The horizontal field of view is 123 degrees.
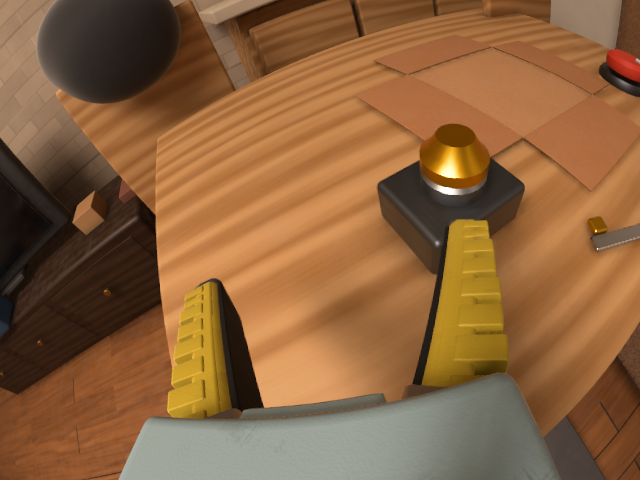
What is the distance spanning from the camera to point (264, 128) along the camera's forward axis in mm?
424

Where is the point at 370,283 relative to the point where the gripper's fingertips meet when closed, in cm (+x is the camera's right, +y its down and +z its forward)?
(3.3, 1.7, 9.4)

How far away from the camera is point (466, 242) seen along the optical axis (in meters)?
0.101

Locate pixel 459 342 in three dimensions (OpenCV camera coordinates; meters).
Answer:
(0.033, 0.024, 0.063)

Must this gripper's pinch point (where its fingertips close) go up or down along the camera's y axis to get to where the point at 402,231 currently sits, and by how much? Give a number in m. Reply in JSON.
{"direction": "up", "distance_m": 0.024}

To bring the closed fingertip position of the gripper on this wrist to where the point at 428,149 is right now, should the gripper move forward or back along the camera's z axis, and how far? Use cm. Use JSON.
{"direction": "forward", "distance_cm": 5.0}

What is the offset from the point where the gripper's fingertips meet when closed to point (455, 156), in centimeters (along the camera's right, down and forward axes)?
(8.0, -7.1, 3.4)

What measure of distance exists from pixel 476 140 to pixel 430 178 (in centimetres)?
4.2

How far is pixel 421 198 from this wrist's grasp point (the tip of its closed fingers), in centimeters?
11.0

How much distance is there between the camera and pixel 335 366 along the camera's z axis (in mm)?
202

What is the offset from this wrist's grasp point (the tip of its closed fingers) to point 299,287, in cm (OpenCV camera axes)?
(-2.4, 2.3, 11.0)

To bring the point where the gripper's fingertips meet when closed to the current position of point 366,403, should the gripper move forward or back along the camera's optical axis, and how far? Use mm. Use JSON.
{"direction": "back", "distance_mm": 88}

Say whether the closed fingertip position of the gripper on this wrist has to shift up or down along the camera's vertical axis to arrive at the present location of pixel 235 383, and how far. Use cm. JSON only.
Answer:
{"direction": "down", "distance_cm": 2.4}

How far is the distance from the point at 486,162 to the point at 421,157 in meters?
0.046

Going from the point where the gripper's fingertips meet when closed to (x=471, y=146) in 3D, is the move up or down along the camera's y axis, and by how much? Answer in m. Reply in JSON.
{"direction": "up", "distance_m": 0.077}

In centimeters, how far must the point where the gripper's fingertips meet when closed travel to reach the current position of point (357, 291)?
9.9

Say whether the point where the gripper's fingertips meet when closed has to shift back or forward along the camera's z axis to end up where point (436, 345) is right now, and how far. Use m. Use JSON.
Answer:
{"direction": "back", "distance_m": 0.073}

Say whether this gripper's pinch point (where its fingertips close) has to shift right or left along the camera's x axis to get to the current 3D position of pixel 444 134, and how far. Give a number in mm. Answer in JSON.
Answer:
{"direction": "right", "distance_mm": 77}

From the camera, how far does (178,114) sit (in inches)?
24.78

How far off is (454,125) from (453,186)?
44 mm
